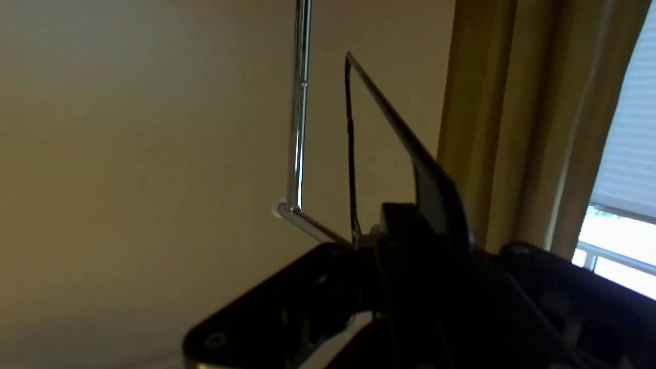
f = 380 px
(1) For this image, determine the depth of the spot at pixel (599, 233). In mm, please.
Solution: About 1120 mm.
(2) For this image, determine the depth of the spot at pixel (600, 320). In mm, please.
Solution: About 97 mm.
(3) For this image, determine the depth of the spot at pixel (120, 240). In mm, please.
Solution: About 884 mm.
(4) For this image, determine the depth of the spot at pixel (54, 180). In mm, please.
Solution: About 770 mm.
(5) For this image, determine the depth of the spot at pixel (635, 233). In mm, please.
Solution: About 1042 mm.
